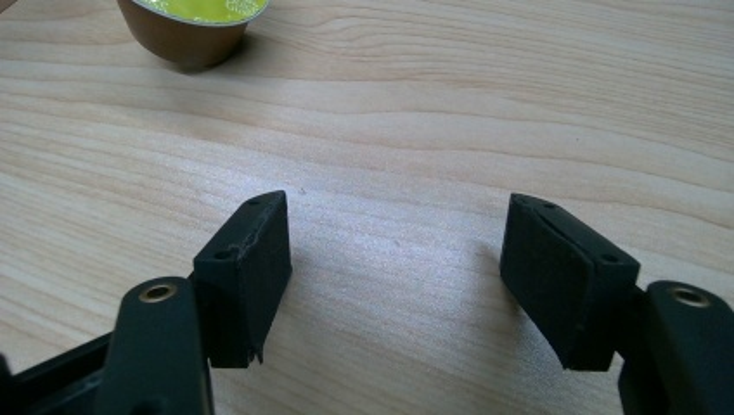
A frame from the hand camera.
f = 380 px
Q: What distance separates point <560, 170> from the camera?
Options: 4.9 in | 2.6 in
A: 4.9 in
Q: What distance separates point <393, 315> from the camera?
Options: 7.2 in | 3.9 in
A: 3.9 in
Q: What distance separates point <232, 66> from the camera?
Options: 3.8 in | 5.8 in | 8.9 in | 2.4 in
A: 5.8 in
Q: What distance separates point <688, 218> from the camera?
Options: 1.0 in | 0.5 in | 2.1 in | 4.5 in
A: 4.5 in
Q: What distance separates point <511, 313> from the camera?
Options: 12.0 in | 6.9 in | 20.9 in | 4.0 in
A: 4.0 in
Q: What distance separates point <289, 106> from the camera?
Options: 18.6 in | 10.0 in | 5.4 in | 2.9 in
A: 5.4 in
